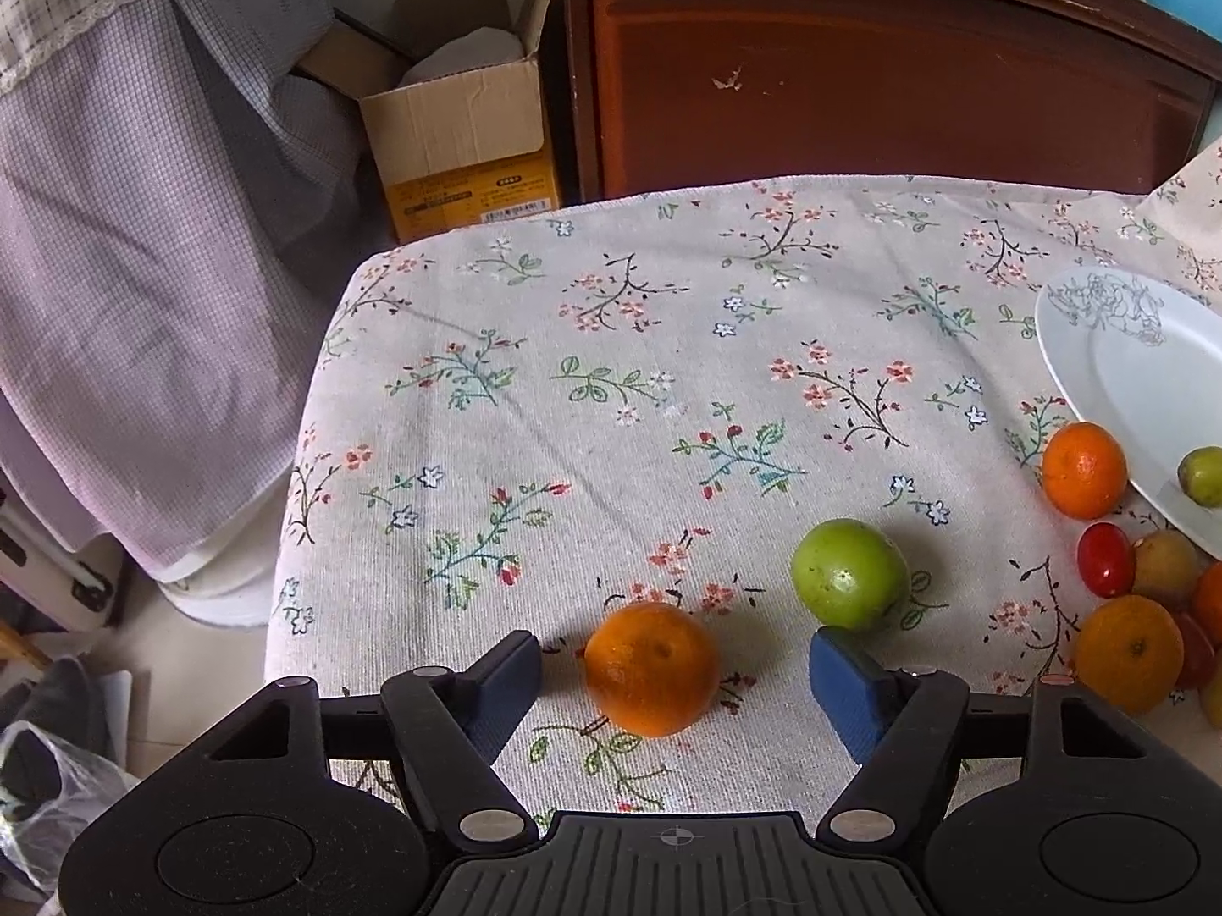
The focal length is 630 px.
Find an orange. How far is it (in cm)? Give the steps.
Location: (651, 666)
Edges: (602, 621), (699, 717)
Span in pixels = √((699 − 602)² + (717 − 621)²) = 136 px
Physical span ≈ 3.3 cm
Distance = focal length × physical span / span in pixels = 630 × 3.3 / 136 = 15.3 cm
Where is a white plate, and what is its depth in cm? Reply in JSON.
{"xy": [1141, 361], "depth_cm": 24.7}
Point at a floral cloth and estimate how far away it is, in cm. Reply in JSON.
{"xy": [561, 418], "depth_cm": 22.2}
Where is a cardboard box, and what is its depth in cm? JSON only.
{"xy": [458, 146], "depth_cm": 37.1}
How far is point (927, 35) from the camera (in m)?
0.252
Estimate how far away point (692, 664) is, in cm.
14.3
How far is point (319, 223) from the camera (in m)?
0.372
